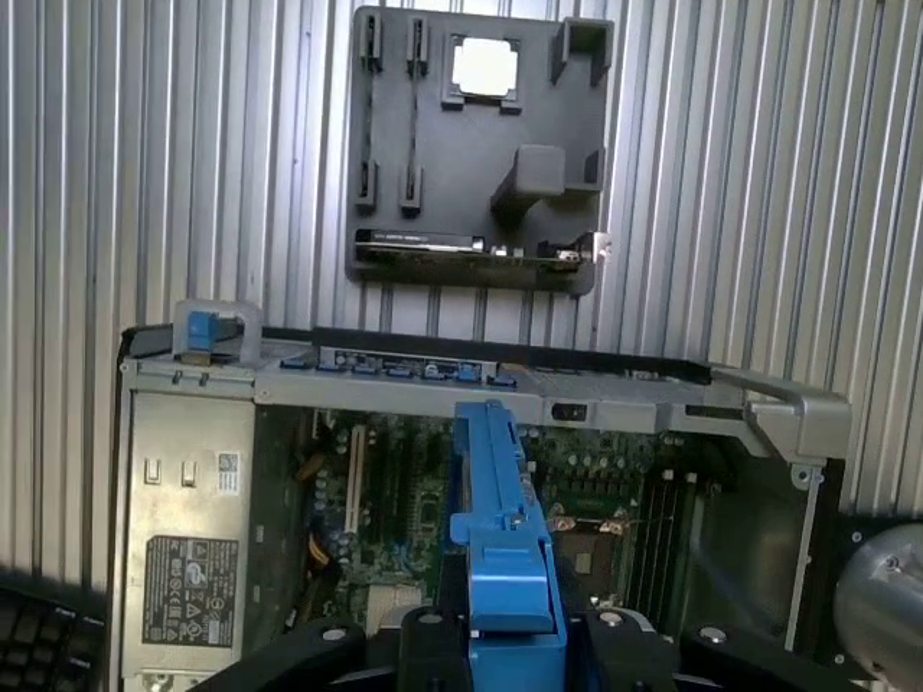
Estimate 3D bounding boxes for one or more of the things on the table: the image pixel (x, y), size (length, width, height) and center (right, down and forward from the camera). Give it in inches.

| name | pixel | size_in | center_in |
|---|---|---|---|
| black plastic tray | [446, 185] | [8.4, 8.0, 5.6] | [0.7, -6.0, 15.6] |

